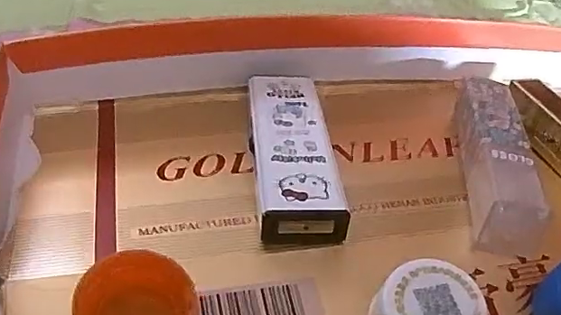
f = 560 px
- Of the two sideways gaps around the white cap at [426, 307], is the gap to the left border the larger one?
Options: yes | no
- yes
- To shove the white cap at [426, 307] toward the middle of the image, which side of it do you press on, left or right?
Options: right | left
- right
